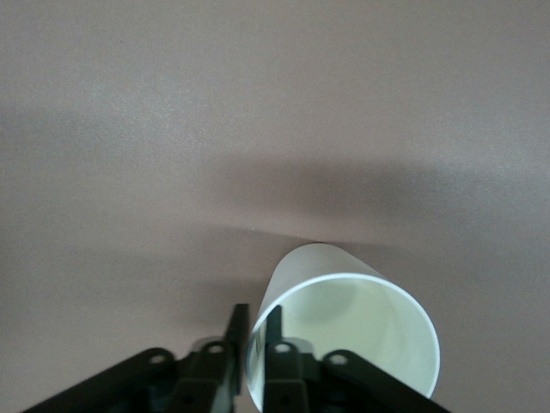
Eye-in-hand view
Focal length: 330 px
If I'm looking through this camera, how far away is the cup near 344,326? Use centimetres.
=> Looks like 20.4 cm.
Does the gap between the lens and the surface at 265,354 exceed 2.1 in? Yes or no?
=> Yes.
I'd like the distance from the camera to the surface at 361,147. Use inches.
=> 7.8 in or so.
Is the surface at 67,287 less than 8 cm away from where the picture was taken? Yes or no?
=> No.
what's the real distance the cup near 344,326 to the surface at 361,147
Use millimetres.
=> They're about 109 mm apart.
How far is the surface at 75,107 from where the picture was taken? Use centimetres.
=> 19.2 cm, roughly.
